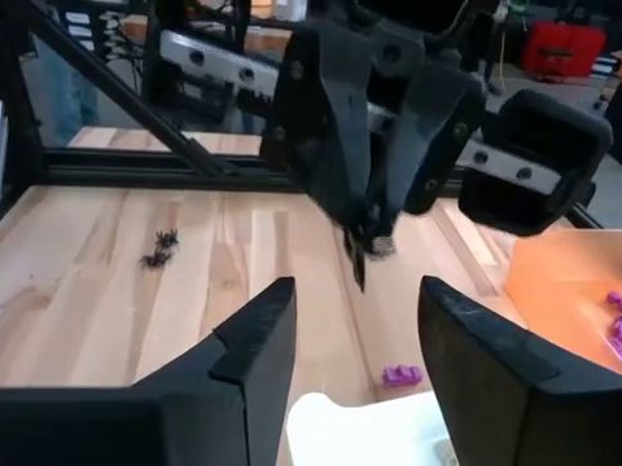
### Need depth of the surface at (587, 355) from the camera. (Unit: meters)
0.342

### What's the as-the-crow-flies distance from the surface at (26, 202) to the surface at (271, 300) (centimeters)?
53.3

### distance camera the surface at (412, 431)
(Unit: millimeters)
291

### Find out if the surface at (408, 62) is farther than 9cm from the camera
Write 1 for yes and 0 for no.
1

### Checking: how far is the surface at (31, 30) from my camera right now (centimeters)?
45.1

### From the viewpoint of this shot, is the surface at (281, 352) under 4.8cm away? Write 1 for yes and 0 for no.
0

